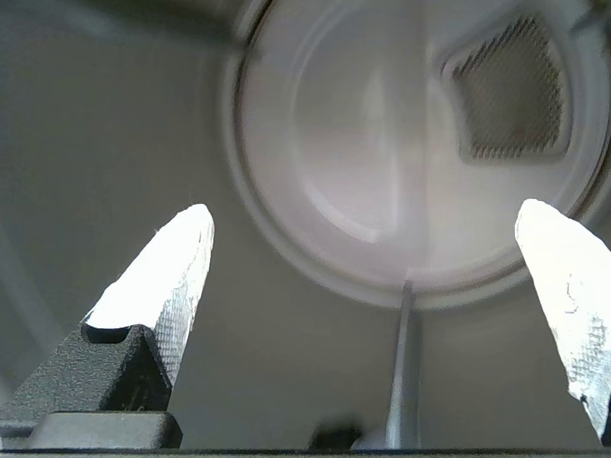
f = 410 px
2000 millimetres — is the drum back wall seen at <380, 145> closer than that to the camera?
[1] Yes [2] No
[1]
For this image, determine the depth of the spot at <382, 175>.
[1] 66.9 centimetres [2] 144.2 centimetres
[1]
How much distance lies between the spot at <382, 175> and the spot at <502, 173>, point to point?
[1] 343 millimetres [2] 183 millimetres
[2]
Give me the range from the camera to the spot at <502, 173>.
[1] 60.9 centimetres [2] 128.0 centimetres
[1]
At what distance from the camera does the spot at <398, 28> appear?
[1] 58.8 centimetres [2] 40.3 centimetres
[1]
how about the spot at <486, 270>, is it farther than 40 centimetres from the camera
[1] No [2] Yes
[2]
